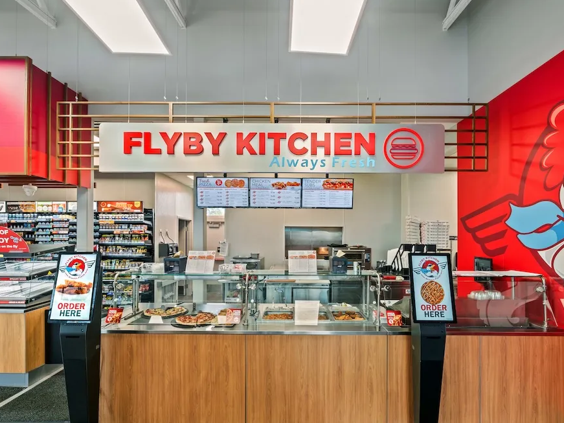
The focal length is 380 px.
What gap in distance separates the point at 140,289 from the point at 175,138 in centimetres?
174

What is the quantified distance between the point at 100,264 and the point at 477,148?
16.2 feet

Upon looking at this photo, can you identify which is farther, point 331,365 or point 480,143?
point 480,143

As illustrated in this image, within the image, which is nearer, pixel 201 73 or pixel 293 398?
pixel 293 398

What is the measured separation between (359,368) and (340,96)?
399cm

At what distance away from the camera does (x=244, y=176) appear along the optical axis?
253 inches

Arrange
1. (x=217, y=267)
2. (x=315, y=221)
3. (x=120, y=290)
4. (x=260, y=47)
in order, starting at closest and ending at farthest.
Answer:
1. (x=120, y=290)
2. (x=217, y=267)
3. (x=260, y=47)
4. (x=315, y=221)

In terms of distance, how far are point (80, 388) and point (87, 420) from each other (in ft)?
0.87

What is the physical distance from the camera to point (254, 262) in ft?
28.0

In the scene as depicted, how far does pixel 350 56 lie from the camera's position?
18.9 feet

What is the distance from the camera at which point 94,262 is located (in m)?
3.13

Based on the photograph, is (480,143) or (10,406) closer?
(10,406)

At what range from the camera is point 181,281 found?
3.96 meters

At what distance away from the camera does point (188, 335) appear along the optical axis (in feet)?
11.4

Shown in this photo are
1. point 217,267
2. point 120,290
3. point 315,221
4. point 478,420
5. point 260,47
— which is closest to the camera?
point 478,420

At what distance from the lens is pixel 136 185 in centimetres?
918

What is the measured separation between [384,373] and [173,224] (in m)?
7.51

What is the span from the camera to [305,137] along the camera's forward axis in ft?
14.5

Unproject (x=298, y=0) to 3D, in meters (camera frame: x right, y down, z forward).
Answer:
(0.13, -1.66, 3.10)

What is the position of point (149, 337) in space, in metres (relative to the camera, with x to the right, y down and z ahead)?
(-1.22, 1.17, 3.48)

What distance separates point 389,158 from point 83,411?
3.88 meters

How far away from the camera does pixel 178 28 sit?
5755 millimetres

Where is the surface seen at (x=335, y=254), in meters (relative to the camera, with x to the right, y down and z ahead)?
(1.18, 0.96, 8.19)
